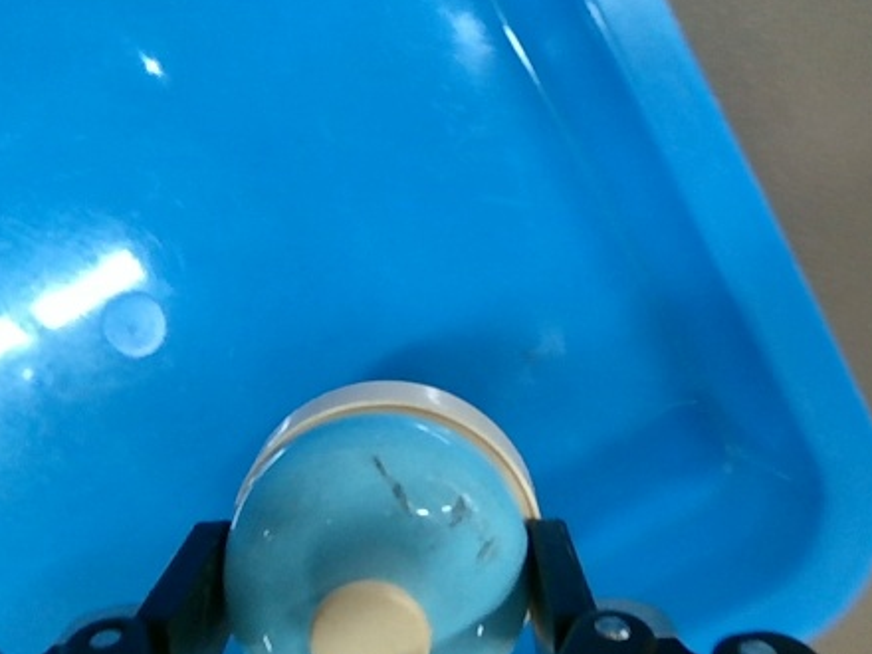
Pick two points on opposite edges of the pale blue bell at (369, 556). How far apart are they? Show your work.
Physical span ≈ 5.5 cm
Edges: (226, 559), (527, 554)
Span in the image = √((527 − 226)² + (559 − 554)²) = 301 px
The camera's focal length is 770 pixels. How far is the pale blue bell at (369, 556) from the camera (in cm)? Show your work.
Depth = focal length × physical span ÷ span in the image = 770 × 5.5 ÷ 301 = 14.1 cm
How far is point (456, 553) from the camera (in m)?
0.134
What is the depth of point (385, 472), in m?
0.136
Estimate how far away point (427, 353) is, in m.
0.190
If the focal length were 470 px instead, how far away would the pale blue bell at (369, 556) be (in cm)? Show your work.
Depth = focal length × physical span ÷ span in the image = 470 × 5.5 ÷ 301 = 8.6 cm
